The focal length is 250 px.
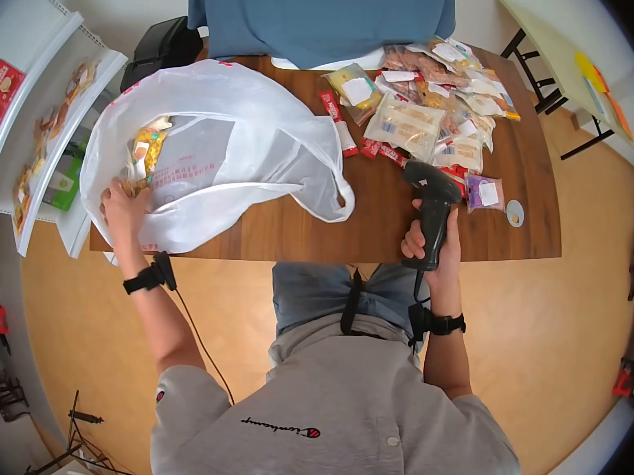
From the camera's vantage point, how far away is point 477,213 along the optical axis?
1.373ft

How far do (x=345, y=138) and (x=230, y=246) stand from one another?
0.934ft

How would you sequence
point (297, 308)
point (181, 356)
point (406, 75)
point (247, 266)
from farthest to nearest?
point (247, 266)
point (297, 308)
point (406, 75)
point (181, 356)

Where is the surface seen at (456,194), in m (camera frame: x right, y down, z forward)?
(0.215, -0.066, 0.338)

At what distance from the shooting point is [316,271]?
0.585m

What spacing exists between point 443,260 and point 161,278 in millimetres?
466

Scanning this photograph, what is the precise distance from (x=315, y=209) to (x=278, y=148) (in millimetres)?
137

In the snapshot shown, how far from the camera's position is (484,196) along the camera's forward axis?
38.3cm

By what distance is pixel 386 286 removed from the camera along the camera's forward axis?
607 millimetres

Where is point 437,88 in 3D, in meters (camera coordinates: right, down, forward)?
(0.235, -0.281, 0.373)

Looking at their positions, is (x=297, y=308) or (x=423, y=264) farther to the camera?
(x=297, y=308)

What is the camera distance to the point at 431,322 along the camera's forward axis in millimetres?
395

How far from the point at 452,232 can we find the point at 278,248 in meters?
0.287

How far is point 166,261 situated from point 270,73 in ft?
1.453

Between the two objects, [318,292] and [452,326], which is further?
[318,292]

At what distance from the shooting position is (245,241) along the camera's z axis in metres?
0.428

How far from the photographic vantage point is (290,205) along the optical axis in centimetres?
43.0

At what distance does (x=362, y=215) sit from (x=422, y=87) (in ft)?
0.901

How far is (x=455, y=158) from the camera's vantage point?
15.51 inches

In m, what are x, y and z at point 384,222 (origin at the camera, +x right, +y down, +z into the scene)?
(0.118, -0.025, 0.427)

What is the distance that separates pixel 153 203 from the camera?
0.422m

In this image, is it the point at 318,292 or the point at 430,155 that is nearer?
the point at 430,155

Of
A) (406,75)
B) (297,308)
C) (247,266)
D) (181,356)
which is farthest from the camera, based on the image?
(247,266)
